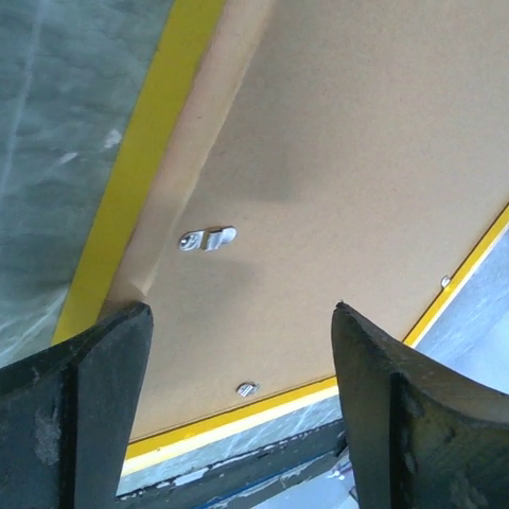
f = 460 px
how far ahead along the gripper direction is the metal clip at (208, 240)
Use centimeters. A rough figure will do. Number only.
3

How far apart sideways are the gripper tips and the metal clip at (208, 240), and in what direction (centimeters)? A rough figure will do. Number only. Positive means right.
-1

